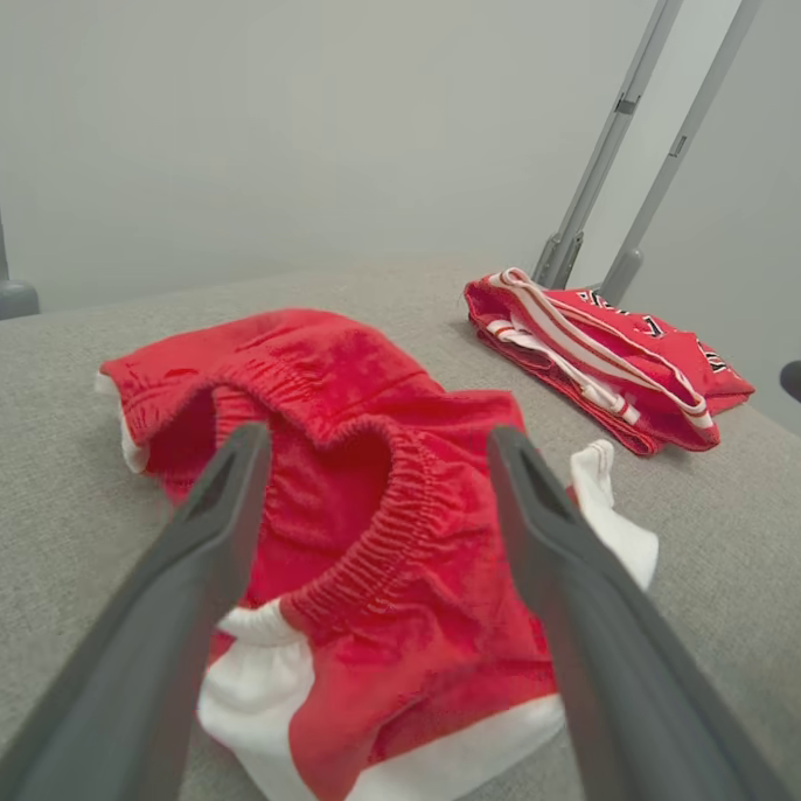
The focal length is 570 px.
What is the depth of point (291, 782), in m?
0.144
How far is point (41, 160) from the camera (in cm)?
51.3
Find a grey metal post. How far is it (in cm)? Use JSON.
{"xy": [555, 264], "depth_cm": 123.0}
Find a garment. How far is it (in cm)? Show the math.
Position in the image: (617, 360)
Edge pixels: (500, 272), (718, 434)
Size in pixels = √((718 - 500)² + (434 - 272)²) = 272 px
Physical size ≈ 17.1 cm
Distance = focal length · physical size / size in pixels = 570 · 17.1 / 272 = 35.8 cm
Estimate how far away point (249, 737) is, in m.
0.144
